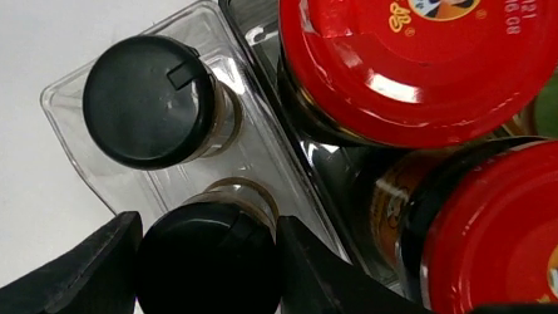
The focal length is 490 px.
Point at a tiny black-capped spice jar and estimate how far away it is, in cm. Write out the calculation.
Position in the image: (156, 109)
Edges: (143, 36), (175, 163)
Apparent size = √((175 − 143)² + (163 − 36)²) = 131 px
Real size ≈ 4.0 cm
Depth = focal length × real size ÷ apparent size = 490 × 4.0 ÷ 131 = 15.0 cm
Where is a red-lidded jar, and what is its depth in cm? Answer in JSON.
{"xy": [536, 229], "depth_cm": 11.1}
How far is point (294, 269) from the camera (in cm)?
11.0
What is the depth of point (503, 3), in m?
0.107
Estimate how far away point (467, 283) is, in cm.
11.3
